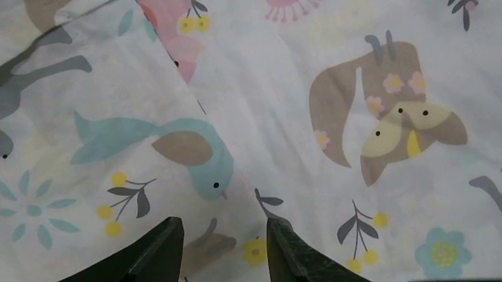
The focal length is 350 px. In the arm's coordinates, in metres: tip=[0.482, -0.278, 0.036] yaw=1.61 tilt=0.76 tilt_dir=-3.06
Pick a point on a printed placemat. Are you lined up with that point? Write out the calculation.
Printed placemat: at (304, 57)
Going straight down, the gripper lands at: (224, 218)
Gap right in the picture: about 0.036 m
Gap up in the picture: about 0.071 m
Picture right, in the arm's axes = (cos(yaw), sin(yaw)) = (cos(1.61), sin(1.61)) = (-0.039, 0.999)
Picture up, in the arm's axes = (-sin(yaw), cos(yaw)) = (-0.999, -0.039)
Move = gap right * picture right + gap up * picture up = 0.036 * (-0.039, 0.999) + 0.071 * (-0.999, -0.039) = (-0.072, 0.033) m
New position = tip + move = (0.482, -0.278) + (-0.072, 0.033) = (0.410, -0.245) m
Distance to move = sqrt((-0.072)^2 + 0.033^2) = 0.079 m
Lined up (within 0.02 m)? 0.079 >= 0.02, so no
